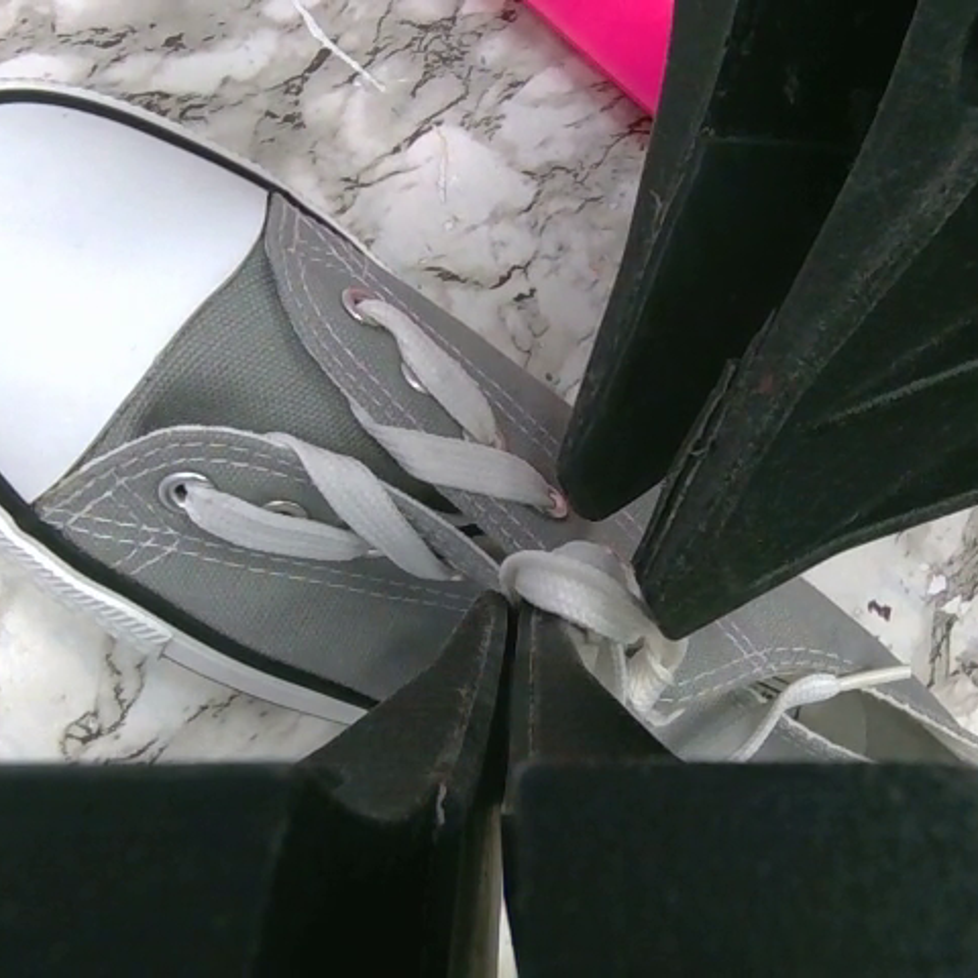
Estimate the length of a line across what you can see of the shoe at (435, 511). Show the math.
True size ~ 8.0 cm
Opposite edges: (287, 705), (535, 382)
Size in pixels = sqrt((535 - 287)**2 + (705 - 382)**2) = 407 px
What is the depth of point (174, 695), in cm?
18.2
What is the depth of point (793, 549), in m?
0.126
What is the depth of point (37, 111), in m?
0.145
